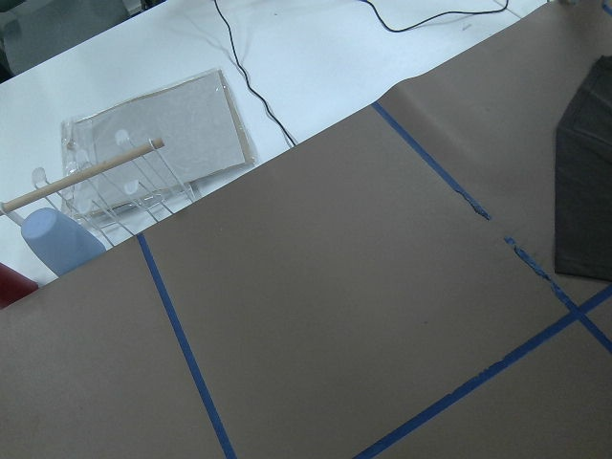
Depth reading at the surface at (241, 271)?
Roughly 58.3 centimeters.
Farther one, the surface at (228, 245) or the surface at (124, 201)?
I'd go with the surface at (124, 201).
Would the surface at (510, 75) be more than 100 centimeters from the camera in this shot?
no
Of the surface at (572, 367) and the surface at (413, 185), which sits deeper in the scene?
Looks like the surface at (413, 185).
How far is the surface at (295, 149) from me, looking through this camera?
Its depth is about 66.7 centimeters.
